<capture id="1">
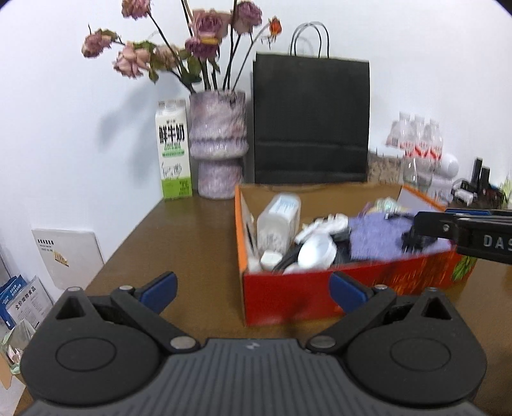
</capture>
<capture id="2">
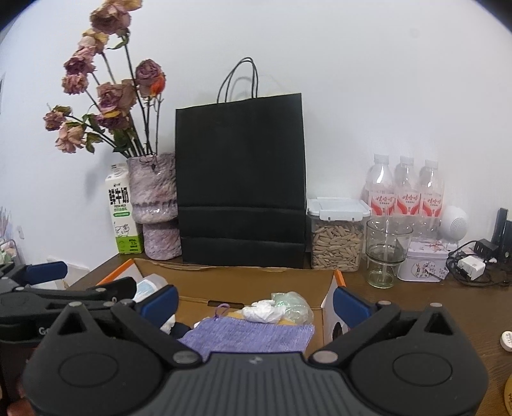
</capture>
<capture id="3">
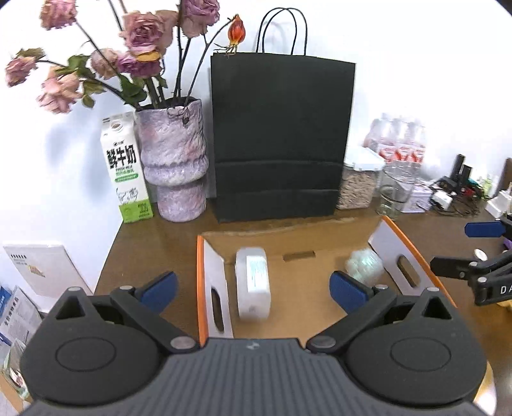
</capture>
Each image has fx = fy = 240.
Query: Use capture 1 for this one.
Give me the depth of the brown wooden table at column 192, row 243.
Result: It's roughly 36.4 centimetres from the lens.
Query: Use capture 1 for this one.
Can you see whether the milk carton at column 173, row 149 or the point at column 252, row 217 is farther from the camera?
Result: The milk carton at column 173, row 149 is further away.
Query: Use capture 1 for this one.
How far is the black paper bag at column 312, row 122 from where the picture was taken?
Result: 47.0 centimetres.
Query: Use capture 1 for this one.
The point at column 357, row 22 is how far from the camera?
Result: Its depth is about 44.5 centimetres.
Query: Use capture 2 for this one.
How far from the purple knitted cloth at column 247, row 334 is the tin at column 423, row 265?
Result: About 35.7 centimetres, straight-line.
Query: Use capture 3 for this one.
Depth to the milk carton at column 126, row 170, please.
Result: Maybe 42.5 centimetres.
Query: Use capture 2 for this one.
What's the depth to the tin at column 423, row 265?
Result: It's about 36.3 centimetres away.
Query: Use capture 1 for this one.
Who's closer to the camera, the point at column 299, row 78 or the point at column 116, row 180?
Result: Should be the point at column 299, row 78.
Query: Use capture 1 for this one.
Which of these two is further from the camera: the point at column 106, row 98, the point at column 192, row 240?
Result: Probably the point at column 106, row 98.
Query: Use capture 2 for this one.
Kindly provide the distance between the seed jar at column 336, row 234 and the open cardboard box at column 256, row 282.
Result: Roughly 17.6 centimetres in a straight line.
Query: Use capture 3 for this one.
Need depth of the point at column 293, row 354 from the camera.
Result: 5.4 centimetres.
